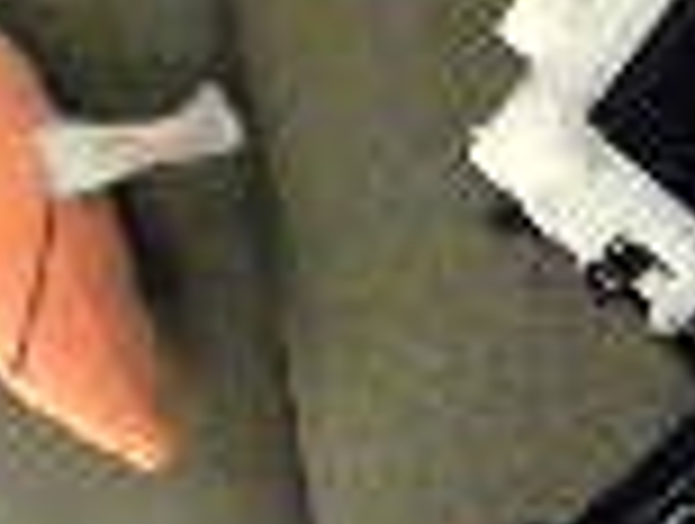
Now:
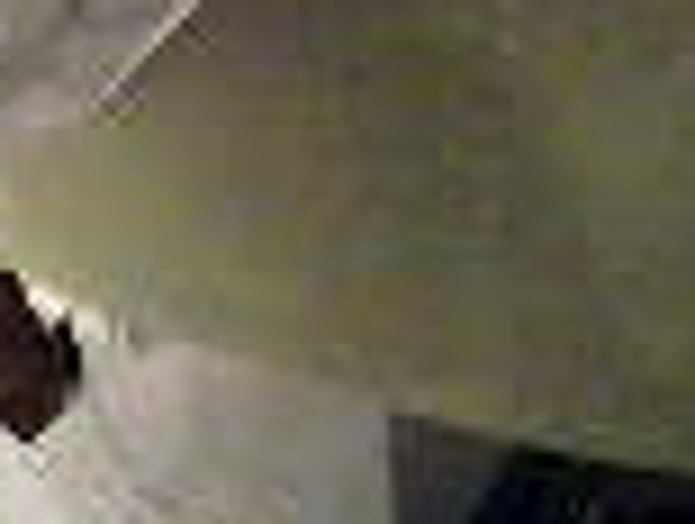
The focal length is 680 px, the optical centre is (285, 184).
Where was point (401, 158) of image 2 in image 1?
[30, 506]
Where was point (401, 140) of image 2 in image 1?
[27, 495]
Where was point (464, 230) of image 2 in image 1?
out of view
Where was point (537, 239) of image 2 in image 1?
out of view
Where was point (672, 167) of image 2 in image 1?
out of view
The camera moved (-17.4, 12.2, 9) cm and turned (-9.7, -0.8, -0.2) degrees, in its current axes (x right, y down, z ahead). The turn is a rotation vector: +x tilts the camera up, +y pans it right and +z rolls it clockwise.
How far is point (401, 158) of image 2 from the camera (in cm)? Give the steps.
Same point in image 1: (30, 506)
Lens distortion: too large to triangulate
Estimated depth ≈ 26.0 cm
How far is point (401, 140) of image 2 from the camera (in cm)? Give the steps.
Same point in image 1: (27, 495)
Lens distortion: too large to triangulate
Estimated depth ≈ 25.7 cm
